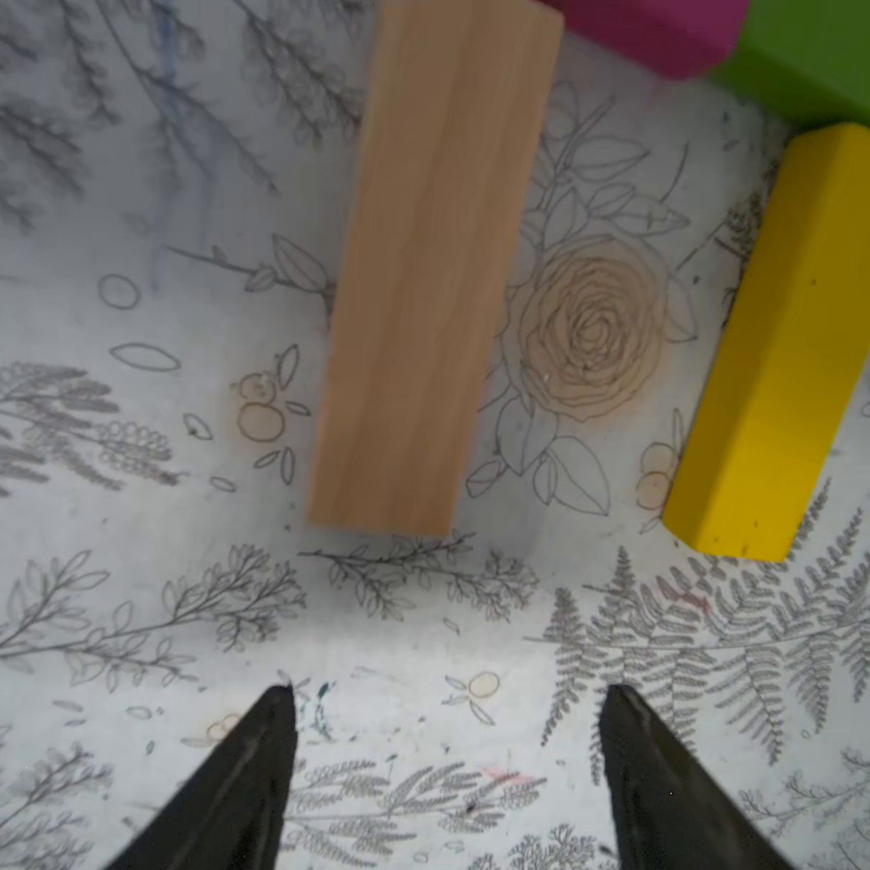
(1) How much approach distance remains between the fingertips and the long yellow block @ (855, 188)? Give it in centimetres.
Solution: 5.2 centimetres
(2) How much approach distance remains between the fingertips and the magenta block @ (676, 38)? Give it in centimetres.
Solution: 4.6 centimetres
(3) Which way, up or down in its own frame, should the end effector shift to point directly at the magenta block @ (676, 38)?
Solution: up
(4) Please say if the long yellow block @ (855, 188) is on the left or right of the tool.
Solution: right
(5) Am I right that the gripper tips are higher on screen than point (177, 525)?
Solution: no
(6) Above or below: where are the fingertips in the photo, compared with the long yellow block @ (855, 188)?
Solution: below
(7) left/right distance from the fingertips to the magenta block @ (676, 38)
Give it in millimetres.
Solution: right 40 millimetres
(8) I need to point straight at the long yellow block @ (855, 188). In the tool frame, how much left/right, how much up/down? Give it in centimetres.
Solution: right 8.5 centimetres and up 8.5 centimetres
